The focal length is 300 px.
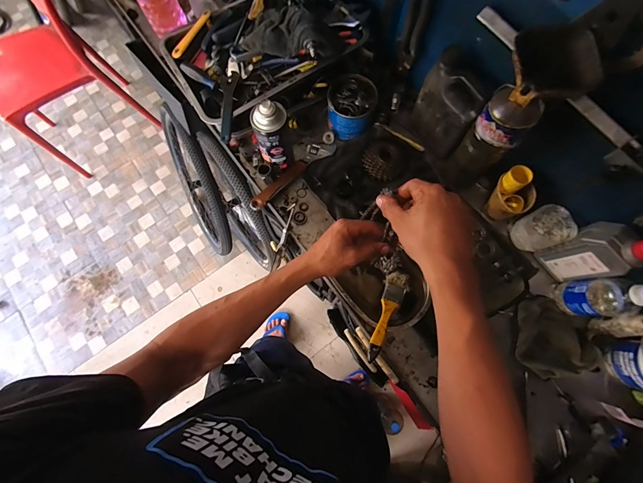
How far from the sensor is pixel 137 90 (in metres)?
1.805

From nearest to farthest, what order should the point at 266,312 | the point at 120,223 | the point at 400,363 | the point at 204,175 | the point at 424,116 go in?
the point at 266,312 < the point at 400,363 < the point at 424,116 < the point at 204,175 < the point at 120,223

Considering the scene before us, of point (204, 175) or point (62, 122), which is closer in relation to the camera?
point (204, 175)

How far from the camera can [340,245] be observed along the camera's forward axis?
1.419ft

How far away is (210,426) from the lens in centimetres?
26.4

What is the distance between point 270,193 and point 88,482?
505 mm

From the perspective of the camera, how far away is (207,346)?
39.0 cm

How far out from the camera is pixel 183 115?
36.65 inches

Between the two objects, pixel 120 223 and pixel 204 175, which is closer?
pixel 204 175

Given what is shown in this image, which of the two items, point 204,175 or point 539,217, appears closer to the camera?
point 539,217

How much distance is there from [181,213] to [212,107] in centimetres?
109.0

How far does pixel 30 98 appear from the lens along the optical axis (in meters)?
1.304

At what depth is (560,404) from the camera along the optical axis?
54.4 centimetres

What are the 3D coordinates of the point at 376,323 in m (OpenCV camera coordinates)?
(0.101, 0.151, 0.551)

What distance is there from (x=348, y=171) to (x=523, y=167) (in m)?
0.329

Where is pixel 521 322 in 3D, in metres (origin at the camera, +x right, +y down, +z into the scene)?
(0.379, 0.154, 0.569)

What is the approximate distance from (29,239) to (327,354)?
1.618 meters

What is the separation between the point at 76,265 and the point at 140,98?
1043 mm

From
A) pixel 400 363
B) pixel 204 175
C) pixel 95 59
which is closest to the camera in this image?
pixel 400 363

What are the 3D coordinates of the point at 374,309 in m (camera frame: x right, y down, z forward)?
(0.099, 0.128, 0.563)

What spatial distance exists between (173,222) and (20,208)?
829 millimetres

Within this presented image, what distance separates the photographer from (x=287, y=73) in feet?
2.061

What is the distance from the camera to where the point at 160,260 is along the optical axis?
1.488 m
